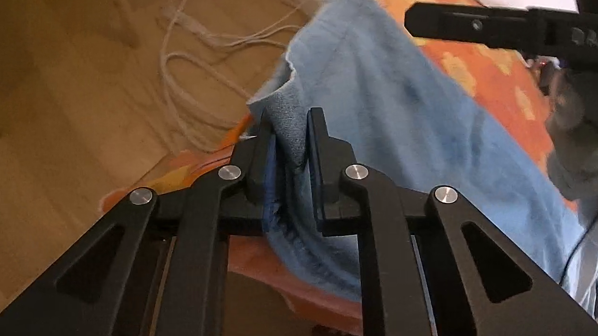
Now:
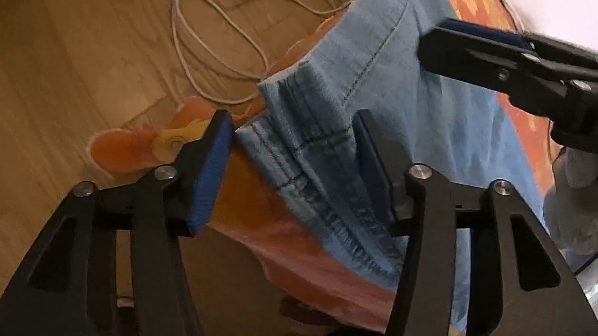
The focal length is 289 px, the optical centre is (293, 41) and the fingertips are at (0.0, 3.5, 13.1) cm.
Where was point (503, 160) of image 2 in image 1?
[490, 159]
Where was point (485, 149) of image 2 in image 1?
[463, 156]
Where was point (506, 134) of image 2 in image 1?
[490, 135]
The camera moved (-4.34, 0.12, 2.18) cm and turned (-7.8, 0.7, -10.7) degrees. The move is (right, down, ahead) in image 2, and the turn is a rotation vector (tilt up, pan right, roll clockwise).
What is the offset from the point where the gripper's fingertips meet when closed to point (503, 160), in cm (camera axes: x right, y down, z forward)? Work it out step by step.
Same point in image 1: (490, 159)
Lens distortion: too large to triangulate
Estimated depth ~ 21.7 cm
Right of the camera ~ 21.3 cm
Down from the camera ~ 12.1 cm
Offset = (right, down, depth) - fingertips = (21.3, 12.1, 21.7) - (0.0, 3.5, 13.1) = (21.3, 8.6, 8.6) cm
Would closing now pinch that exact spot? no
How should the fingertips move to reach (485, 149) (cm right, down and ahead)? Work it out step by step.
Same point in image 1: (463, 156)
Lens distortion: too large to triangulate
Estimated depth ~ 19.4 cm
Right of the camera ~ 16.4 cm
Down from the camera ~ 9.3 cm
Offset = (right, down, depth) - fingertips = (16.4, 9.3, 19.4) - (0.0, 3.5, 13.1) = (16.4, 5.8, 6.3) cm
Would closing now pinch that exact spot? no
